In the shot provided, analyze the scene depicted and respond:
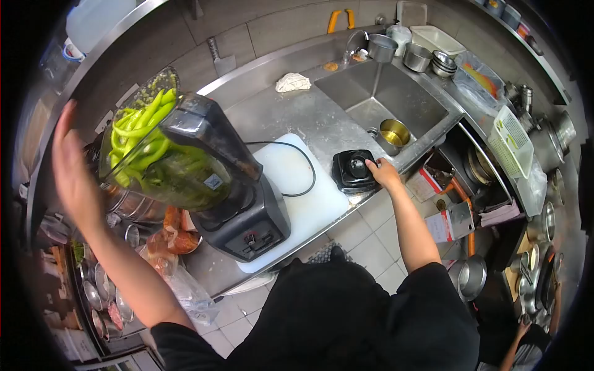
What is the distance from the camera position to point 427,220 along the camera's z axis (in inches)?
51.26

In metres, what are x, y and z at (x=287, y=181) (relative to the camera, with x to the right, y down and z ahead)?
(-0.054, -0.019, 0.594)

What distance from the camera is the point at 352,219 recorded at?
1405 mm

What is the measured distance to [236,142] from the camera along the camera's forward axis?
19.0cm

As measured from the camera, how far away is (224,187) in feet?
0.984

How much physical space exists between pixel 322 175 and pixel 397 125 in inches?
27.51

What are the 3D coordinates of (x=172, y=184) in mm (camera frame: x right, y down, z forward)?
(-174, -4, 206)

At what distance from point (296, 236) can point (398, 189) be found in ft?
1.040

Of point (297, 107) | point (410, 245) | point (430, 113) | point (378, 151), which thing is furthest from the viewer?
point (430, 113)

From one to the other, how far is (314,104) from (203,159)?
2.133ft

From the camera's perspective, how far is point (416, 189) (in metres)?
1.326

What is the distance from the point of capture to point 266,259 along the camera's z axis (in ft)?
1.753

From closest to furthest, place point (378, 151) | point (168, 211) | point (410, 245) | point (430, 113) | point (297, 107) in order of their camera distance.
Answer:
1. point (410, 245)
2. point (168, 211)
3. point (378, 151)
4. point (297, 107)
5. point (430, 113)

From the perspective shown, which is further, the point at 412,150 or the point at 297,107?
the point at 297,107

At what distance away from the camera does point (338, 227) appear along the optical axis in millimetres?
1369

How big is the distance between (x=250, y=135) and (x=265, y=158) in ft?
0.596

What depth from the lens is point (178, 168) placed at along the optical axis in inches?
7.41

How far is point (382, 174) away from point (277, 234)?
0.323m

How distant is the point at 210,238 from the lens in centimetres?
36.8

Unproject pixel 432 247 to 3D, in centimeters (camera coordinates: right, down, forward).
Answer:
(28.4, 13.2, 33.6)

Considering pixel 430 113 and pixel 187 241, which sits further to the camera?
pixel 430 113

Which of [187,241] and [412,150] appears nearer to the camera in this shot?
[187,241]

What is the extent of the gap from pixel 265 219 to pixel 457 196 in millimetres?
1862
